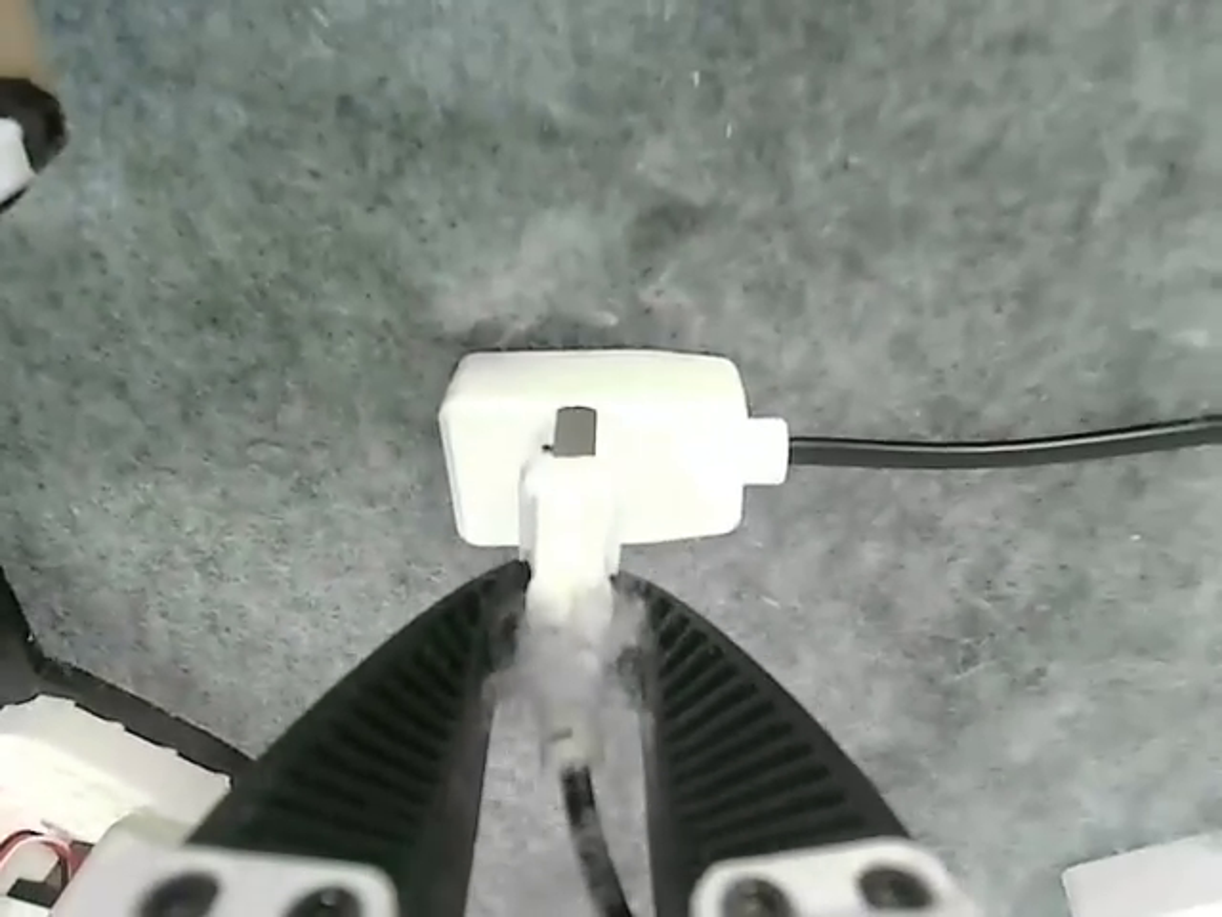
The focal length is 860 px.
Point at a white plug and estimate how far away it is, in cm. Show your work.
Position in the image: (680, 444)
Opposite edges: (446, 449), (787, 444)
Span in pixels = sqrt((787 - 446)^2 + (449 - 444)^2) = 341 px
Physical span ≈ 5.6 cm
Depth = focal length * physical span / span in pixels = 860 * 5.6 / 341 = 14.1 cm
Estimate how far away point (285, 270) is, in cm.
14.8
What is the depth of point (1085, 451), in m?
0.15
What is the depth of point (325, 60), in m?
0.13
